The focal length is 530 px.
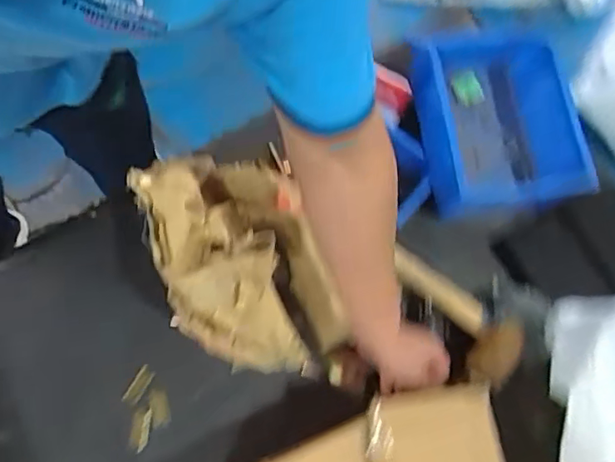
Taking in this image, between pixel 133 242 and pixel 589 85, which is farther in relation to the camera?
pixel 589 85

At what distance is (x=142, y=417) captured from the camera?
729 millimetres

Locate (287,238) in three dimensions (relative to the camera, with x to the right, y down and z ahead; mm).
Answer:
(-27, 9, 703)

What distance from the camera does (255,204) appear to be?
70.2 centimetres

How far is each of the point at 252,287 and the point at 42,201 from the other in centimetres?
84.7

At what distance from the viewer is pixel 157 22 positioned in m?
0.298

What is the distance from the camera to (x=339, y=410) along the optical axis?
0.756m

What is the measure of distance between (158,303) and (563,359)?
0.549 m

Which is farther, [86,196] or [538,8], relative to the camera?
[86,196]

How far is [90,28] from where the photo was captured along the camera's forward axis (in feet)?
1.002

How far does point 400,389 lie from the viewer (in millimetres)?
637

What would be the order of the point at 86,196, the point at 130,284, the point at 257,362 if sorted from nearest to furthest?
the point at 257,362 < the point at 130,284 < the point at 86,196

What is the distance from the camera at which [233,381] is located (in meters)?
0.741

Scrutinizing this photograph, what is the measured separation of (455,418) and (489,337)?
161 millimetres

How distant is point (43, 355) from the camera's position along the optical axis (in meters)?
0.767

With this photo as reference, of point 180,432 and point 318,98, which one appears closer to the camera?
point 318,98

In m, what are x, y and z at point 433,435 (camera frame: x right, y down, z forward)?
(0.135, 0.220, 0.570)

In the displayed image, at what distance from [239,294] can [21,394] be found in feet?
1.295

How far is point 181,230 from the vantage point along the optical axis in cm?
58.7

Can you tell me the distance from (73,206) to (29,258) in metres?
0.499

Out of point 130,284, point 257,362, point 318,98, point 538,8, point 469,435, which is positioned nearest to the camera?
point 318,98

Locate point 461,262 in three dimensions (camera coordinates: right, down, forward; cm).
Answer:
(21.5, 4.3, 74.0)

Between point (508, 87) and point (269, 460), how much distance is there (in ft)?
2.101
